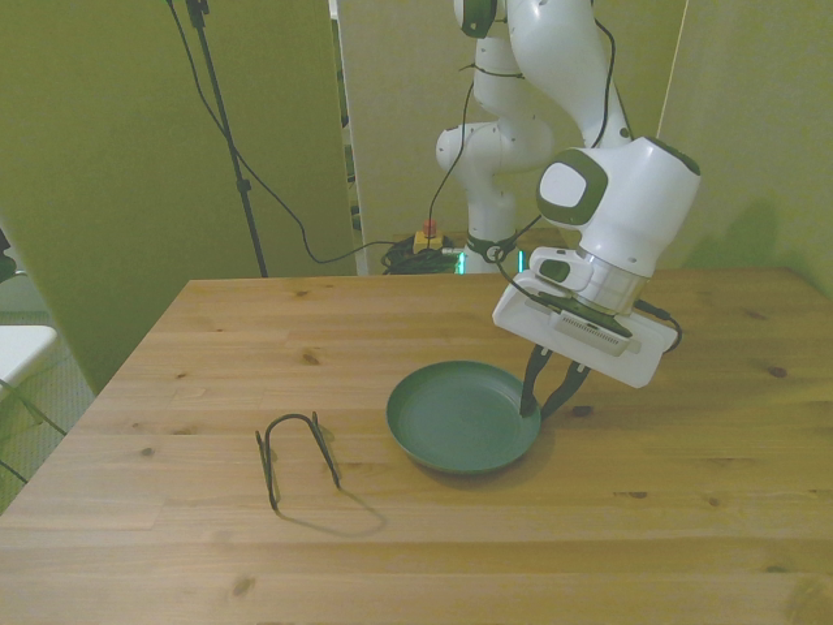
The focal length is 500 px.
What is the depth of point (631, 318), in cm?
56.7
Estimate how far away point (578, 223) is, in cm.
55.9
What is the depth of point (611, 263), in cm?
53.3
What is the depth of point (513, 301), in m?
0.593
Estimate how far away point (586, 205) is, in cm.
54.5
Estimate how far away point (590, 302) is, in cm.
54.8
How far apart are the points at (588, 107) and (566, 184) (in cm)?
19.0
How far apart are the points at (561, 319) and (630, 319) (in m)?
0.075
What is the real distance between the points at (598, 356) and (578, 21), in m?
0.412
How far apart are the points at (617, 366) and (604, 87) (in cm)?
36.6
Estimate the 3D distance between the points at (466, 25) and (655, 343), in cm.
56.1
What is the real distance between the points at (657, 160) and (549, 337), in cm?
22.1
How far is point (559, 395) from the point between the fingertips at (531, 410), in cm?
4.6
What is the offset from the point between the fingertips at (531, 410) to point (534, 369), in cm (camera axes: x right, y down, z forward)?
-0.4, -5.7, -2.9
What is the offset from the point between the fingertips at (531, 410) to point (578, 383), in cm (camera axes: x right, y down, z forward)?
4.8, -4.1, -3.8
